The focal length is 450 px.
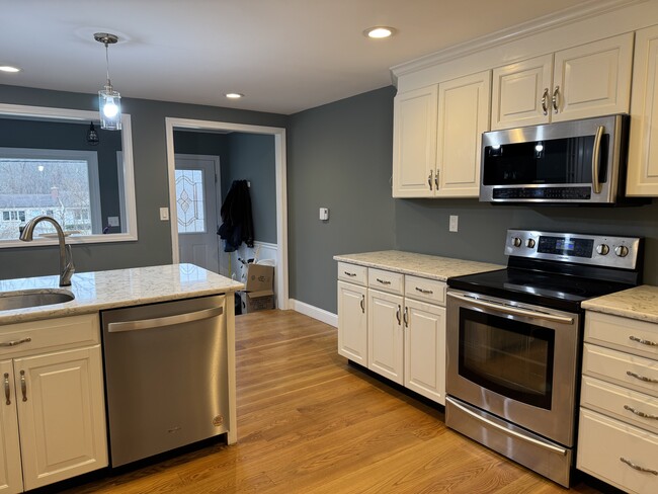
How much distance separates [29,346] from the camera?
1915 millimetres

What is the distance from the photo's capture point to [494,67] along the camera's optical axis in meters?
2.68

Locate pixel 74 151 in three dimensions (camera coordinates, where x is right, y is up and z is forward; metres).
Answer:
(-3.31, 1.24, 5.83)

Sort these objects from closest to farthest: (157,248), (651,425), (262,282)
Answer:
(651,425)
(157,248)
(262,282)

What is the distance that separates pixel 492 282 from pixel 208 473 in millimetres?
1785

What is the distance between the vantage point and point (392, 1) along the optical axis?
2.19 meters

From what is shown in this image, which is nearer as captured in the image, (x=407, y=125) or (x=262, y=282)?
(x=407, y=125)

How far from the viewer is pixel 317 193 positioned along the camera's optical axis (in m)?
4.86

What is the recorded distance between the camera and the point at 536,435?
2.22m

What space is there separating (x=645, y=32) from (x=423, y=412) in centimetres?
235

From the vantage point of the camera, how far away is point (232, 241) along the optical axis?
649cm

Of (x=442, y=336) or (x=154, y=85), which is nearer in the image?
(x=442, y=336)

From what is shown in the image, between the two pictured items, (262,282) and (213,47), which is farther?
(262,282)

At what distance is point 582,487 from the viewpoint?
212 cm

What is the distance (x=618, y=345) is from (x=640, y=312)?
18cm

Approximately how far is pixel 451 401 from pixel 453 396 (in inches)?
1.2

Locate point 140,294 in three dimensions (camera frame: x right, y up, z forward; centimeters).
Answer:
(-93, -23, 221)

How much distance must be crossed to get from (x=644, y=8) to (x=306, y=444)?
108 inches

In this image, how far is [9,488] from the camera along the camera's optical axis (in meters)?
1.93

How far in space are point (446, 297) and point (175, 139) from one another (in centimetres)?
519

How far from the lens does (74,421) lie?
6.70 feet

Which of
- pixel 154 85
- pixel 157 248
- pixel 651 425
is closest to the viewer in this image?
pixel 651 425

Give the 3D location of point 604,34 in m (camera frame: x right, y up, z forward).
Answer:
(1.33, 1.02, 2.16)
